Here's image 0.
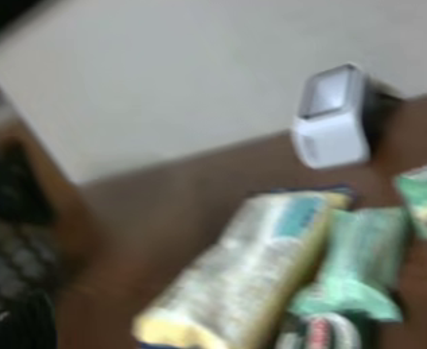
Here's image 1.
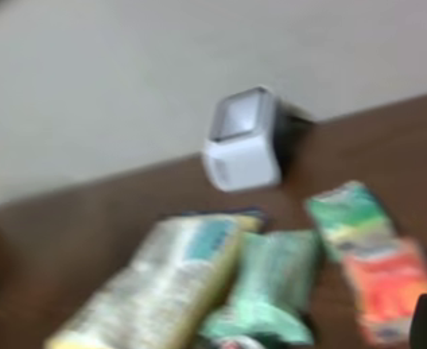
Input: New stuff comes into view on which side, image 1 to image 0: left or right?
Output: Left
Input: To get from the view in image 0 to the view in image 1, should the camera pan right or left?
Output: Right
